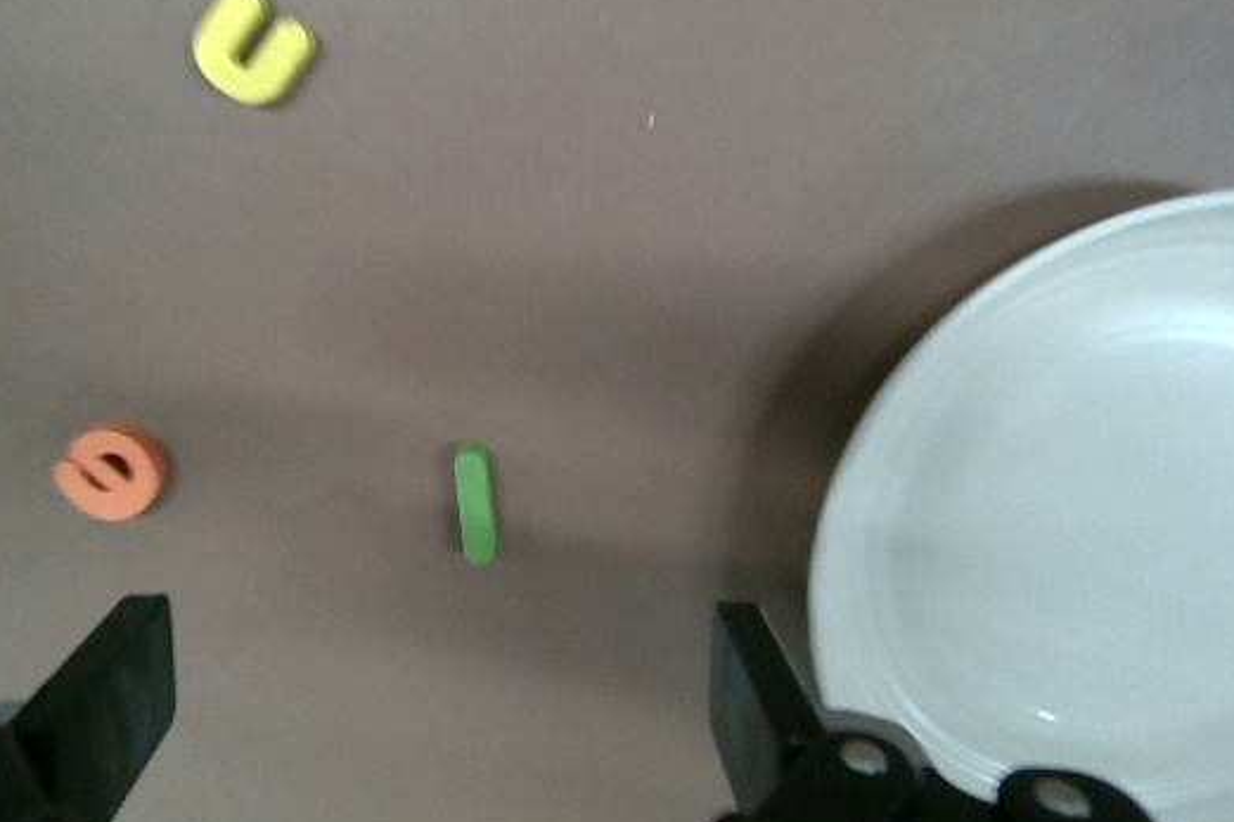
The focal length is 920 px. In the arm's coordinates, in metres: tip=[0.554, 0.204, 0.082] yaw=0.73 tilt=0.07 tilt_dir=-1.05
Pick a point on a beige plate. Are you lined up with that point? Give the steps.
Beige plate: at (1076, 498)
Spot straight below the gripper: (470, 461)
Error right in the picture ≈ 0.164 m
Error up in the picture ≈ -0.014 m
Picture right, in the arm's axes = (cos(yaw), sin(yaw)) = (cos(0.73), sin(0.73)) = (0.745, 0.667)
Picture up, in the arm's axes = (-sin(yaw), cos(yaw)) = (-0.667, 0.745)
Move = error right * picture right + error up * picture up = 0.164 * (0.745, 0.667) + (-0.014) * (-0.667, 0.745) = (0.132, 0.099) m
Target = tip + move = (0.554, 0.204) + (0.132, 0.099) = (0.686, 0.303) m
Length of the move = sqrt(0.132^2 + 0.099^2) = 0.165 m
Lined up (within 0.02 m)? 0.165 >= 0.02, so no
